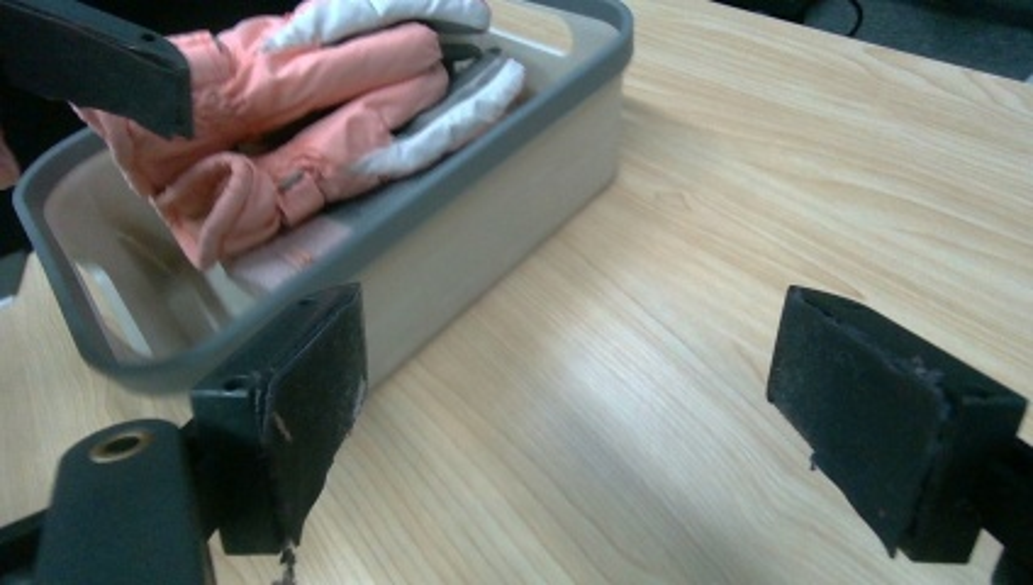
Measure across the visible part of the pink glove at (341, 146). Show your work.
Actual span ≈ 15.1 cm
Opposite edges: (172, 231), (442, 96)
Span in pixels = sqrt((442 - 172)^2 + (231 - 96)^2) = 302 px
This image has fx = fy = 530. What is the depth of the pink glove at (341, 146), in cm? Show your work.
Depth = focal length * actual span / span in pixels = 530 * 15.1 / 302 = 26.5 cm
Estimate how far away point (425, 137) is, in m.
0.272
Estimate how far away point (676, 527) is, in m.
0.194
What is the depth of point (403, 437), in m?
0.235
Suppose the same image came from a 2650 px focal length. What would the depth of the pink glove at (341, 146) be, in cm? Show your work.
Depth = focal length * actual span / span in pixels = 2650 * 15.1 / 302 = 132.5 cm
